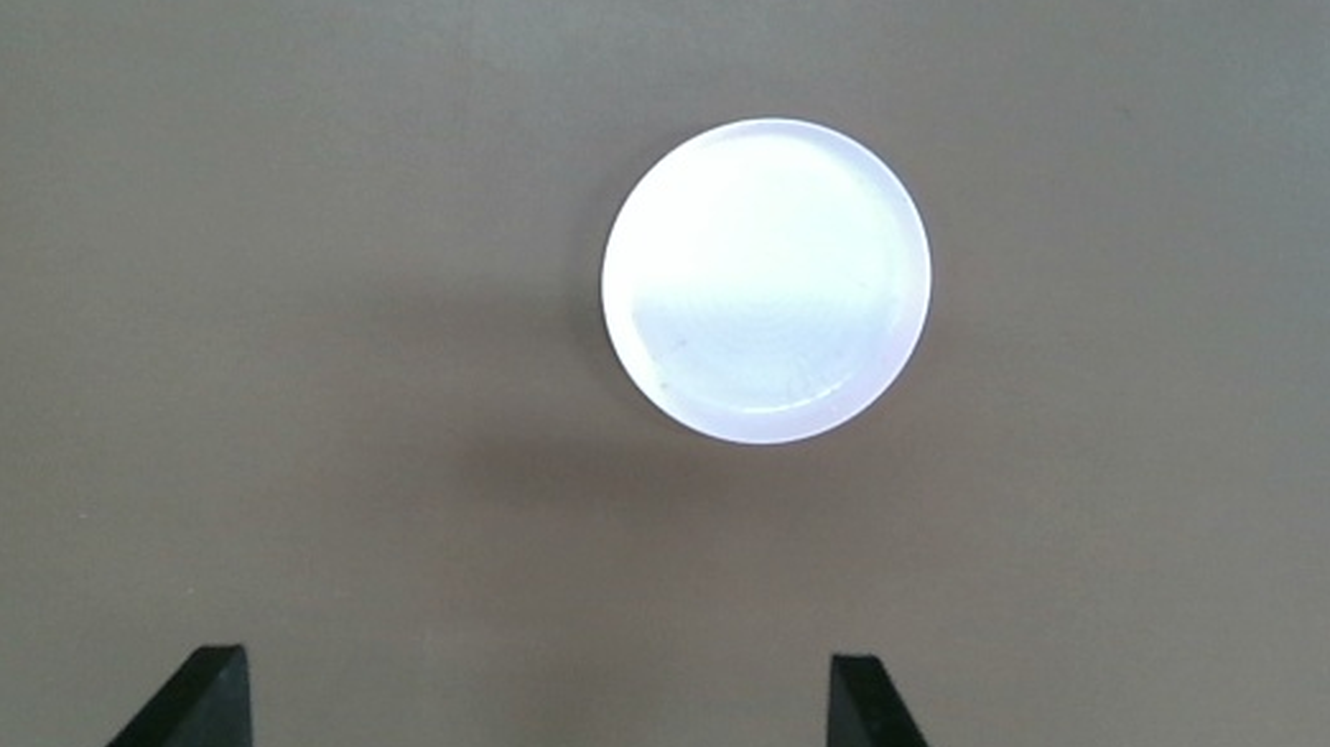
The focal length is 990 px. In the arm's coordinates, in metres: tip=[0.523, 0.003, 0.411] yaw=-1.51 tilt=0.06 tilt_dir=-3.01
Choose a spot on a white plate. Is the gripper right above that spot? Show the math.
White plate: pixel (768, 251)
Going straight down, the gripper lands at: (583, 298)
Gap right in the image ~ 0.107 m
Gap up in the image ~ 0.027 m
Image right, in the arm's axes = (cos(yaw), sin(yaw)) = (cos(-1.51), sin(-1.51)) = (0.061, -0.998)
Image up, in the arm's axes = (-sin(yaw), cos(yaw)) = (0.998, 0.061)
Move = gap right * image right + gap up * image up = 0.107 * (0.061, -0.998) + 0.027 * (0.998, 0.061) = (0.033, -0.105) m
Target = tip + move = (0.523, 0.003) + (0.033, -0.105) = (0.556, -0.102) m
Distance to move = sqrt(0.033**2 + (-0.105)**2) = 0.110 m
Lined up (within 0.02 m)? 0.110 >= 0.02, so no
